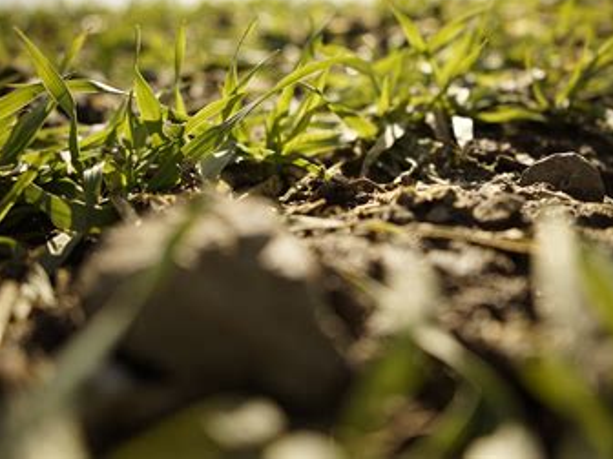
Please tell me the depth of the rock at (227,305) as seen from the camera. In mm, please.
308 millimeters
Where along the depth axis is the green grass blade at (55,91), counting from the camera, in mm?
464 millimeters
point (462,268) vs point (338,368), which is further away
point (462,268)
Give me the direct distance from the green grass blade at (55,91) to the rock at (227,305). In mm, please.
193 millimeters
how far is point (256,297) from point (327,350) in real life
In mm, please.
26 millimeters
